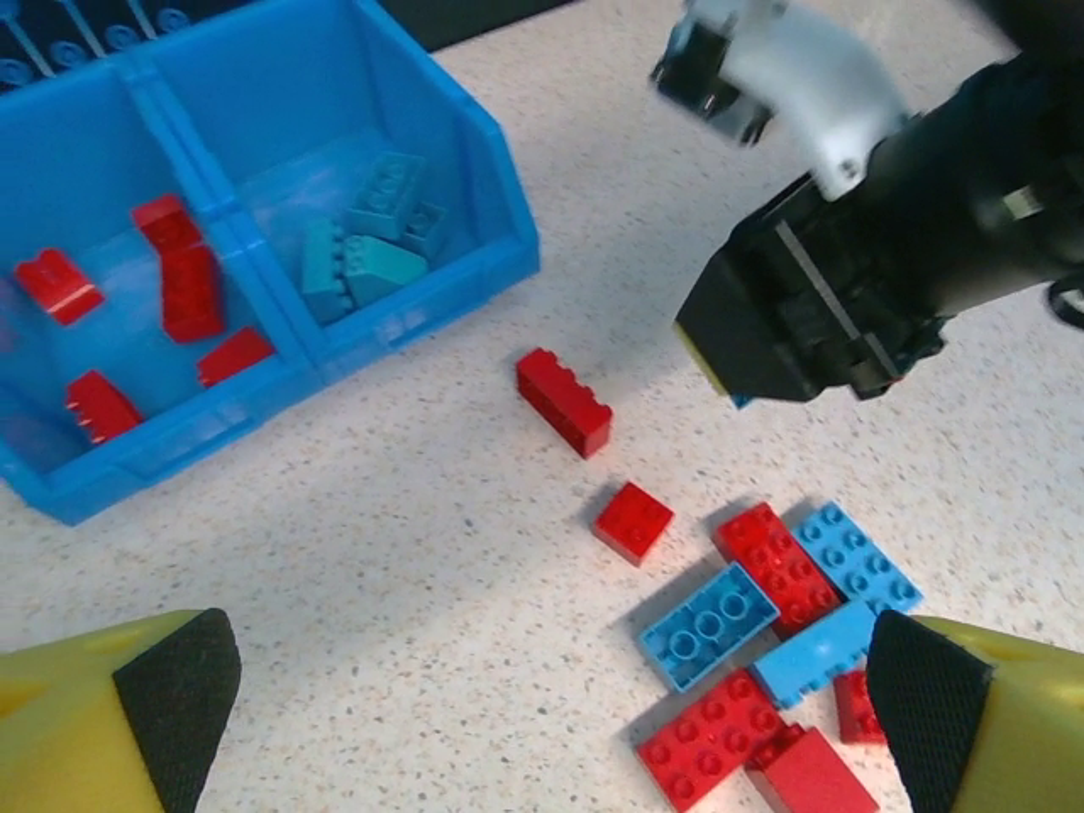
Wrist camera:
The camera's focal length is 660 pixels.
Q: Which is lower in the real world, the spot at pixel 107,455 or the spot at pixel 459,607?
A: The spot at pixel 459,607.
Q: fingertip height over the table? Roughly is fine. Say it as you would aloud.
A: Two hundred fifty-six millimetres.
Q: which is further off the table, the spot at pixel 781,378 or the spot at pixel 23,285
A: The spot at pixel 781,378.
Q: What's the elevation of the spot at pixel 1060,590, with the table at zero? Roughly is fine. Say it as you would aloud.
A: Zero millimetres.
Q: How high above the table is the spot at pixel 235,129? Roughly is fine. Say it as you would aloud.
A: Forty-seven millimetres.
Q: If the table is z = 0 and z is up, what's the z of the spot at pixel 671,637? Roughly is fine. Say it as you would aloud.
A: Nineteen millimetres.
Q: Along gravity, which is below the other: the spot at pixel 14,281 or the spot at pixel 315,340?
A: The spot at pixel 14,281.
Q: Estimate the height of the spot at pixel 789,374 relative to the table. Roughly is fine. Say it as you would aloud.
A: One hundred sixty-four millimetres.
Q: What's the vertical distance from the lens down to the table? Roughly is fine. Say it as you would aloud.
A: Three hundred fifty-four millimetres.
